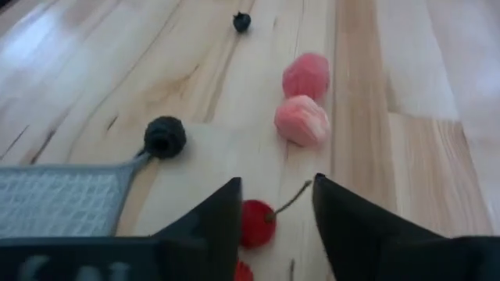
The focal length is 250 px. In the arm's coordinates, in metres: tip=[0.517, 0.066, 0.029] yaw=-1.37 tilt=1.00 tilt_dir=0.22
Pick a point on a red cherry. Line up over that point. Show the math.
Red cherry: pixel (258, 226)
Going straight down, the gripper lands at: (273, 211)
Offset right in the picture ≈ -0.007 m
Offset up in the picture ≈ -0.012 m
Picture right, in the arm's axes = (cos(yaw), sin(yaw)) = (cos(-1.37), sin(-1.37)) = (0.199, -0.980)
Picture up, in the arm's axes = (-sin(yaw), cos(yaw)) = (0.980, 0.199)
Move = offset right · picture right + offset up · picture up = -0.007 · (0.199, -0.980) + (-0.012) · (0.980, 0.199) = (-0.013, 0.004) m
New position = tip + move = (0.517, 0.066) + (-0.013, 0.004) = (0.504, 0.070) m
Distance to move = √((-0.013)² + 0.004²) = 0.014 m
Lined up before the move (within 0.02 m)? 0.014 < 0.02, so yes
